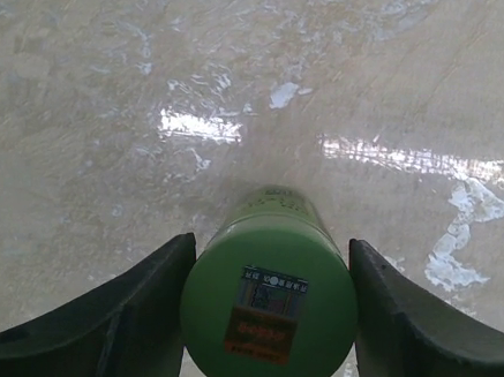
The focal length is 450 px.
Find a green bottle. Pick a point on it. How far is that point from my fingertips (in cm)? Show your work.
Where the fingertips would meet: at (271, 246), depth ≈ 14.8 cm
Green bottle: at (268, 313), depth ≈ 11.7 cm
Ahead = object depth − fingertip depth = 11.7 − 14.8 = -3.1 cm
Right of the fingertips ≈ 0.1 cm
Down from the fingertips ≈ 1.2 cm
Straight-line distance = √(ahead² + right² + down²) = √((-3.1)² + 0.1² + 1.2²) = 3.3 cm
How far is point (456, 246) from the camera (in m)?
0.231
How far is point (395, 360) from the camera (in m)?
0.083
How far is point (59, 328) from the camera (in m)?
0.075
